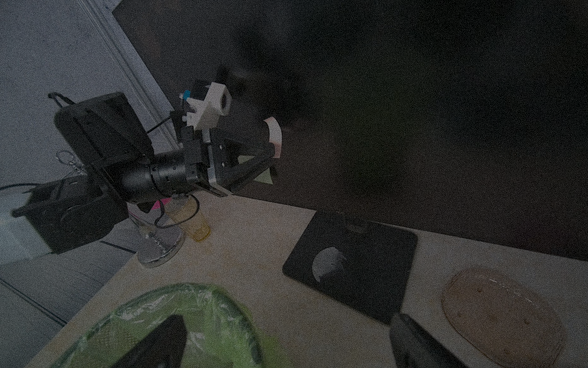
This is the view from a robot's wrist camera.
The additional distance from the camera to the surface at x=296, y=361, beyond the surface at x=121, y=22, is 2.1 inches.
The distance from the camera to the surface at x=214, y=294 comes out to 8.2 inches.
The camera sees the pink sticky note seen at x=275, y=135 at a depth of 12.1 inches.
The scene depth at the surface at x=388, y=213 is 12.2 inches.
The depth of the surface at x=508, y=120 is 7.1 inches.
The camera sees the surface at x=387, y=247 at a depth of 17.8 inches.
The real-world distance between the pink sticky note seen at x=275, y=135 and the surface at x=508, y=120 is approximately 9.5 inches.
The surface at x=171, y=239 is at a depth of 25.0 inches.
